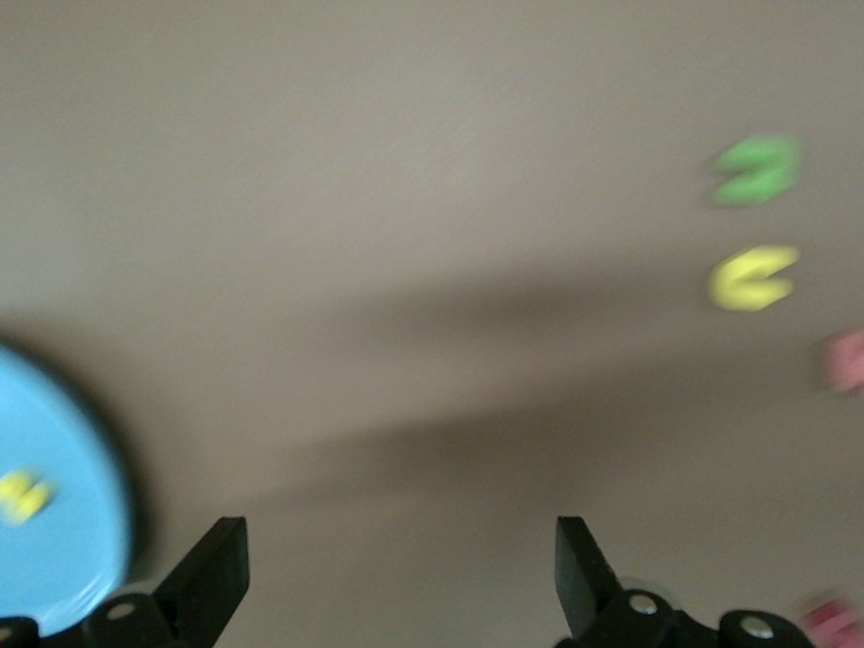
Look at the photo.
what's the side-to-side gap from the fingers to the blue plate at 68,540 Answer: left 18.5 centimeters
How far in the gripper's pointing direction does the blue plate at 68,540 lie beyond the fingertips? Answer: 10.6 centimeters
